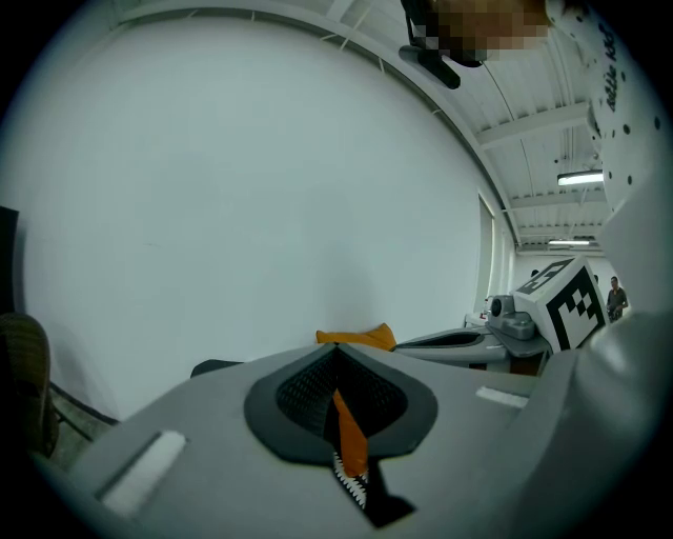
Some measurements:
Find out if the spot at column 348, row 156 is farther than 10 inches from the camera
Yep

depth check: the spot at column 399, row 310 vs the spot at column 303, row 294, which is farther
The spot at column 399, row 310

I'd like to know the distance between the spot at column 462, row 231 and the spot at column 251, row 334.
62.0 inches

